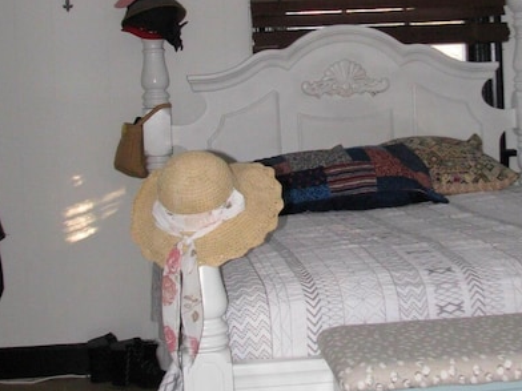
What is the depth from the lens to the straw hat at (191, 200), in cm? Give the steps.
Edges: (132, 209), (282, 209)
Actual size across the line of sight ≈ 35.0 cm
Apparent size = 282 - 132 = 150 px
Focal length ≈ 1050 px
Depth = focal length * actual size / apparent size = 1050 * 35.0 / 150 = 245.0 cm
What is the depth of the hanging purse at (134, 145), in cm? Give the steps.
Edges: (164, 102), (138, 179)
Actual size across the line of sight ≈ 33.3 cm
Apparent size = sqrt((164 - 138)^2 + (179 - 102)^2) = 81 px
Depth = focal length * actual size / apparent size = 1050 * 33.3 / 81 = 431.7 cm
